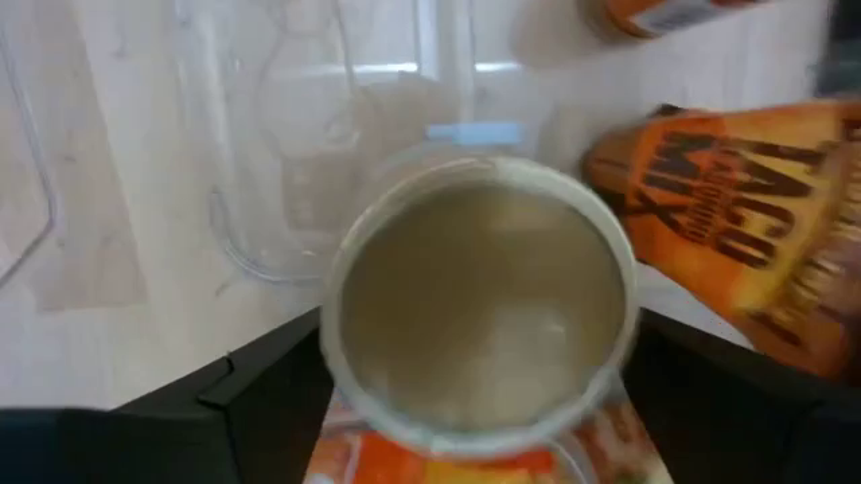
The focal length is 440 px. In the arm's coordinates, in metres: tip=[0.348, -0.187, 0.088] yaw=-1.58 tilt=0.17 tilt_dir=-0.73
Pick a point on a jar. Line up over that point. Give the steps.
Jar: at (478, 316)
Where the gripper would land: (474, 317)
Gap right in the image ≈ -0.004 m
Gap up in the image ≈ 0.009 m
Image right, in the arm's axes = (cos(yaw), sin(yaw)) = (cos(-1.58), sin(-1.58)) = (-0.009, -1.000)
Image up, in the arm's axes = (-sin(yaw), cos(yaw)) = (1.000, -0.009)
Move = gap right × image right + gap up × image up = -0.004 × (-0.009, -1.000) + 0.009 × (1.000, -0.009) = (0.009, 0.004) m
Target = tip + move = (0.348, -0.187) + (0.009, 0.004) = (0.357, -0.183) m
Length of the move = √(0.009² + 0.004²) = 0.010 m
Already lined up (within 0.02 m)? 0.010 < 0.02, so yes
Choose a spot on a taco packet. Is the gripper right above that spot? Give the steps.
Taco packet: at (754, 202)
Where the gripper would land: (474, 317)
Gap right in the image ≈ 0.076 m
Gap up in the image ≈ 0.028 m
Image right, in the arm's axes = (cos(yaw), sin(yaw)) = (cos(-1.58), sin(-1.58)) = (-0.009, -1.000)
Image up, in the arm's axes = (-sin(yaw), cos(yaw)) = (1.000, -0.009)
Move = gap right × image right + gap up × image up = 0.076 × (-0.009, -1.000) + 0.028 × (1.000, -0.009) = (0.027, -0.076) m
Target = tip + move = (0.348, -0.187) + (0.027, -0.076) = (0.375, -0.263) m
Length of the move = √(0.027² + (-0.076)²) = 0.081 m
Lined up (within 0.02 m)? 0.081 ≥ 0.02, so no
